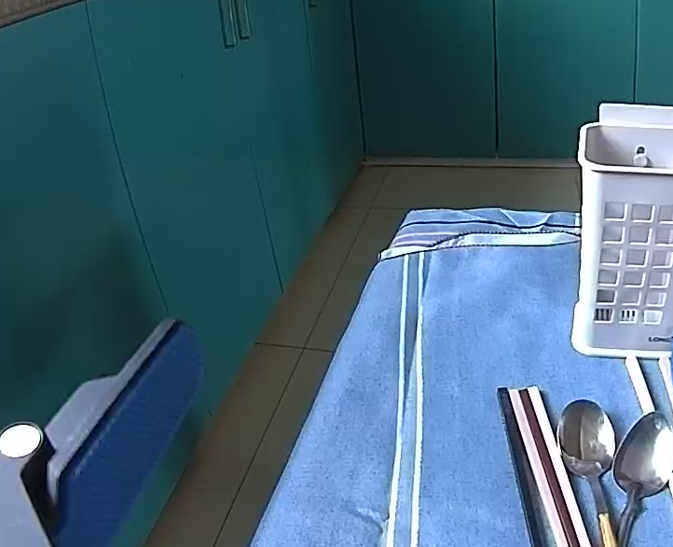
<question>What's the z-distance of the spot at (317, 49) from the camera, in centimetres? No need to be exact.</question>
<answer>Depth: 135 centimetres.</answer>
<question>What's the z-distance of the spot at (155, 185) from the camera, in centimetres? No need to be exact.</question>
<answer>Depth: 80 centimetres.</answer>
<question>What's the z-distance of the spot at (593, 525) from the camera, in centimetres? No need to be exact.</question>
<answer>Depth: 29 centimetres.</answer>
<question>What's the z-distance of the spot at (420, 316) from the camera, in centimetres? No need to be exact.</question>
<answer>Depth: 47 centimetres.</answer>
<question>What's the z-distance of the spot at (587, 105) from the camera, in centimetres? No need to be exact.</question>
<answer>Depth: 154 centimetres.</answer>
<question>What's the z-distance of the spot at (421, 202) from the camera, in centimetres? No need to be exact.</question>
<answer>Depth: 162 centimetres.</answer>
